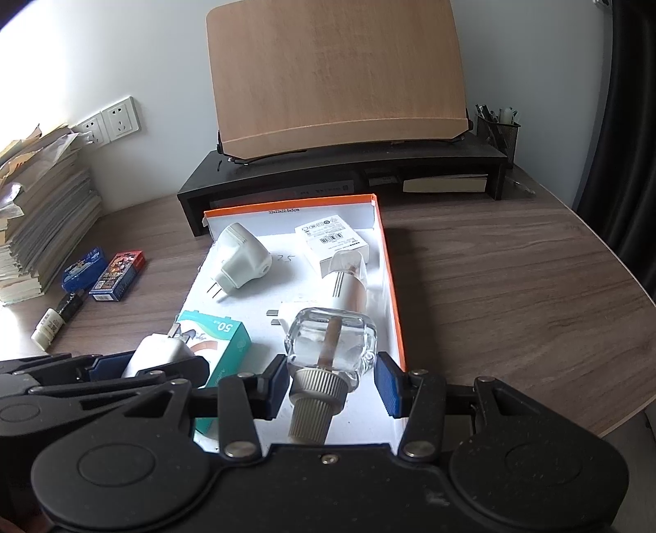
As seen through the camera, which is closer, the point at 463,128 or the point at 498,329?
the point at 498,329

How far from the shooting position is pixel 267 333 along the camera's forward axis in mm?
284

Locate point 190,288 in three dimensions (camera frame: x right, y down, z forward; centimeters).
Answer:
(-17.2, 0.1, 35.1)

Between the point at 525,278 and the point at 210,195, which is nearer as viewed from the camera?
the point at 525,278

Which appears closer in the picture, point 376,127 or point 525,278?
point 525,278

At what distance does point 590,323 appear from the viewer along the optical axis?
242 mm

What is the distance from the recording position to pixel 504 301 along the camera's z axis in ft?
0.928

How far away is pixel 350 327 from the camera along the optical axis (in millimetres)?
147

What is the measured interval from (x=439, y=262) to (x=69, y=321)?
0.521 meters

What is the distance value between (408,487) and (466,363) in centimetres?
22.1

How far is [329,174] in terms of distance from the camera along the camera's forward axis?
1.307 ft

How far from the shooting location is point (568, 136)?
53.6 centimetres

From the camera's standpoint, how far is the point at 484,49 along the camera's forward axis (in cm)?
42.1

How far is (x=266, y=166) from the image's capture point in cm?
40.9

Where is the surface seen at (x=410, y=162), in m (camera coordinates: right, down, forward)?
(0.110, -0.172, 0.387)

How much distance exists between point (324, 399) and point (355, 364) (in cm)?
2.3

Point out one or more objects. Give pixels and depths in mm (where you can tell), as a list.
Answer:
- charger (158,355): 159 mm
- pen cup (497,128): 470 mm
- clear glass bottle (329,340)

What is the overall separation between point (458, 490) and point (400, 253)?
0.327 m
